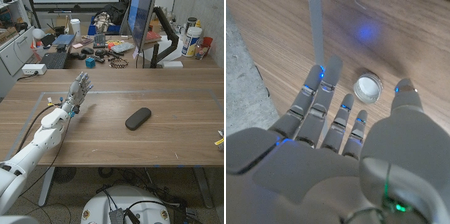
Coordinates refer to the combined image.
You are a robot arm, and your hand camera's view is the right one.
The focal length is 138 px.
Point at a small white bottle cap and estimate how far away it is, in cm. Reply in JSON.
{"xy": [368, 88], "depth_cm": 18.8}
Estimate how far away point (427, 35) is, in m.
0.12
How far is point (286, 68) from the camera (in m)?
0.28
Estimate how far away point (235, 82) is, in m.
0.34
